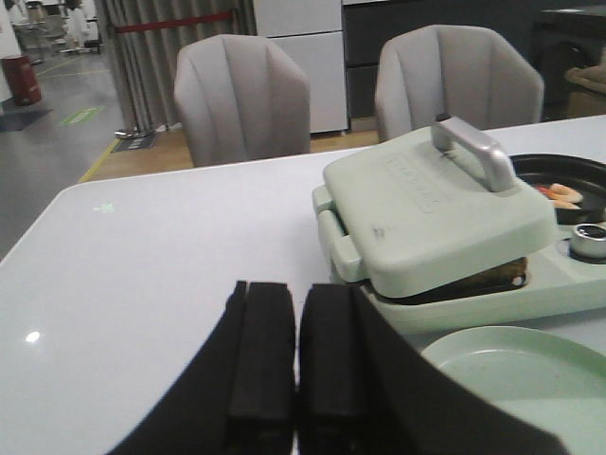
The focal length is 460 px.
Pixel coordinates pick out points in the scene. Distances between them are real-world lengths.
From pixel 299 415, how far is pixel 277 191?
0.708 metres

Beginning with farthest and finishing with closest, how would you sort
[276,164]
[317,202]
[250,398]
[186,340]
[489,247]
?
[276,164], [317,202], [186,340], [489,247], [250,398]

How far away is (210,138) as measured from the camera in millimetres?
1677

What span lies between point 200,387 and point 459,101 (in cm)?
146.5

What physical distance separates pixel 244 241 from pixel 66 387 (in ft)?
0.913

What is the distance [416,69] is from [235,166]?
2.416 feet

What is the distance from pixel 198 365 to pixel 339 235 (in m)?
0.393

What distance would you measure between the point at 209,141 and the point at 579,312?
1403 millimetres

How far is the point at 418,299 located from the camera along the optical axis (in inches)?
15.71

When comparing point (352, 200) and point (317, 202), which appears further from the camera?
point (317, 202)

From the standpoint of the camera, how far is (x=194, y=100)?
5.260ft

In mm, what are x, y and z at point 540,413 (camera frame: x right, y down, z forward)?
(178, 156, 353)

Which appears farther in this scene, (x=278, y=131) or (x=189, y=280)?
(x=278, y=131)

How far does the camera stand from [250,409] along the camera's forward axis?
0.074m

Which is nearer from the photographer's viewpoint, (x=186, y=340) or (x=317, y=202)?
(x=186, y=340)

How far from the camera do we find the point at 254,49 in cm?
171.5

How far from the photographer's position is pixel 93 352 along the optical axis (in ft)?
1.527

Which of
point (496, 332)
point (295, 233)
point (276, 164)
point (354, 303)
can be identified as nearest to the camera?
point (354, 303)

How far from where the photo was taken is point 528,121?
1333mm

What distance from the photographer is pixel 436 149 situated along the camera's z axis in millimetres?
522

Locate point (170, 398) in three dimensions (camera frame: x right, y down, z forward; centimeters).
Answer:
(-2.0, 2.9, 7.0)

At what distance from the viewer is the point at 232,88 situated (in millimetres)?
1725

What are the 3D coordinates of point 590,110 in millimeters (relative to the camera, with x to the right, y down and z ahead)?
(1048, -350, 1712)
